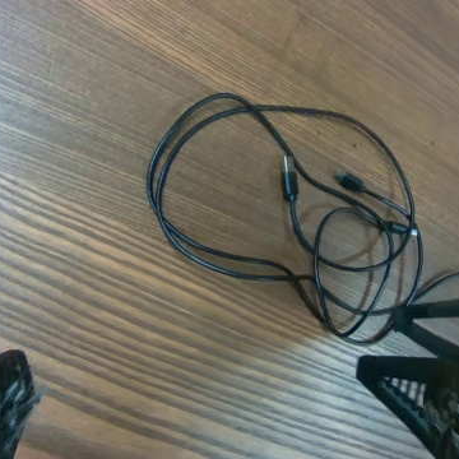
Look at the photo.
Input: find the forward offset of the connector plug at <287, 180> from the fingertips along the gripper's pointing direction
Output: I'd say 227 millimetres.
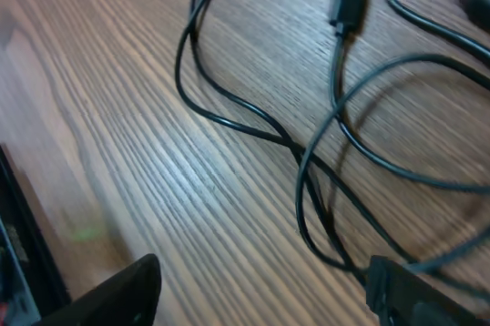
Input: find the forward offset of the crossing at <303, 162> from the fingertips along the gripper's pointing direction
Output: I'd say 57 millimetres.
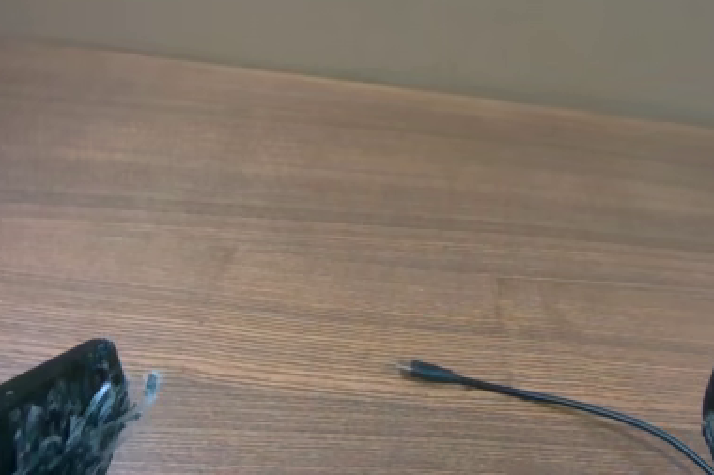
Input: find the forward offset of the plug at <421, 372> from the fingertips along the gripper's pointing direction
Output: I'd say 161 millimetres.
